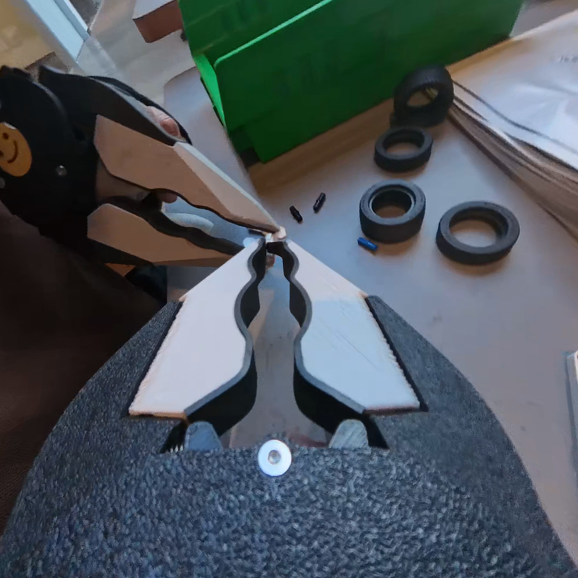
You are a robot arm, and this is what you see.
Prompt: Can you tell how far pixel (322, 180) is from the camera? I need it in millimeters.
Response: 257

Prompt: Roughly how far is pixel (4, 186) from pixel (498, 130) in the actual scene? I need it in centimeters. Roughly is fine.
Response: 31

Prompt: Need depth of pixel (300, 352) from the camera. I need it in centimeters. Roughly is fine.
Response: 8

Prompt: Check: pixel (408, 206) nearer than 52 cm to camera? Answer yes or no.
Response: Yes.

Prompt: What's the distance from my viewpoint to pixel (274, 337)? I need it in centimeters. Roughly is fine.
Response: 20

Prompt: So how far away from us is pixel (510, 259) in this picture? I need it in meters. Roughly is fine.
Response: 0.18

